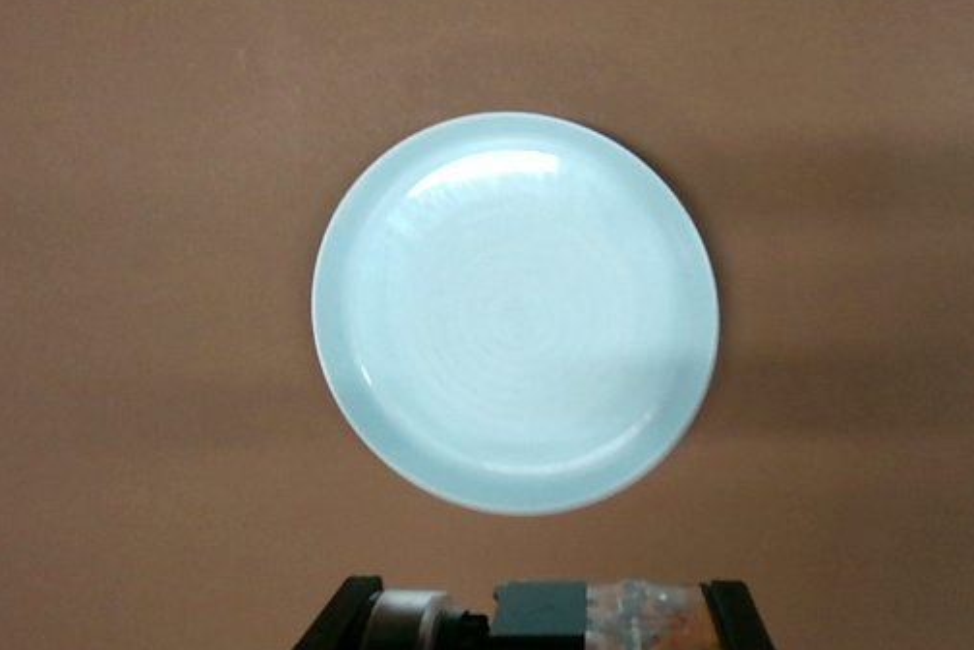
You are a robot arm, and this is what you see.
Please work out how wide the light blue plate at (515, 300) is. approx. 18.4 cm
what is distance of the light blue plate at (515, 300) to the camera approx. 34.9 cm
